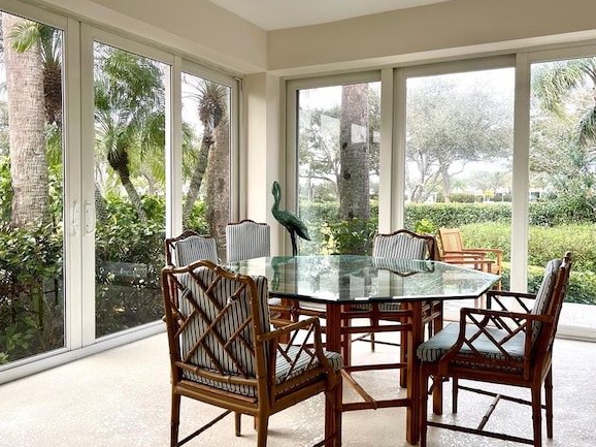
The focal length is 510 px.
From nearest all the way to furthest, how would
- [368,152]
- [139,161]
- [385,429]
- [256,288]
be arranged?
[256,288]
[385,429]
[139,161]
[368,152]

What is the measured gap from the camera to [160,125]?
167 inches

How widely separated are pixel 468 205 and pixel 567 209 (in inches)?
30.1

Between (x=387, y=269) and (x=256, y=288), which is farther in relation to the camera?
(x=387, y=269)

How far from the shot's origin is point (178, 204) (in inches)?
174

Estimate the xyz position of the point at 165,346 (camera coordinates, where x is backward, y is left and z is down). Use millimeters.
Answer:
(-3924, 1008, 933)

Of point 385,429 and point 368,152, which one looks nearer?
point 385,429

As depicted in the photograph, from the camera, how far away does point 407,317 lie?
8.90 ft

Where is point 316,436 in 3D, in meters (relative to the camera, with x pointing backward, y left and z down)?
(-2.47, -0.09, 1.02)

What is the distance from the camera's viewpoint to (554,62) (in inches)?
162

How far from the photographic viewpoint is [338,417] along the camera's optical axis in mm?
2117

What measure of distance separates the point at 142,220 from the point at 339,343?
7.71 ft

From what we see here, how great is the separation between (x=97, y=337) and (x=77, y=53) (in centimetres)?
201

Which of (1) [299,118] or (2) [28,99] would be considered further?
(1) [299,118]

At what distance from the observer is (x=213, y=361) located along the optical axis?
6.15 feet

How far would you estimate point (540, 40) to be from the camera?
3935 millimetres

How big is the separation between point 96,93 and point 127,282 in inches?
56.4

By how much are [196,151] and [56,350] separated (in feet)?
6.79

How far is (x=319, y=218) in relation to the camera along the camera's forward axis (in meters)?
5.26

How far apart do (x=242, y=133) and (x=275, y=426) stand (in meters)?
3.33

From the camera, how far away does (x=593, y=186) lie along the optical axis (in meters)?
4.02

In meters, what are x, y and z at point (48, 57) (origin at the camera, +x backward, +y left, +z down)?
(-3.36, 1.63, -1.09)

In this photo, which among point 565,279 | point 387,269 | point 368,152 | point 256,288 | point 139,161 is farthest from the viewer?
point 368,152
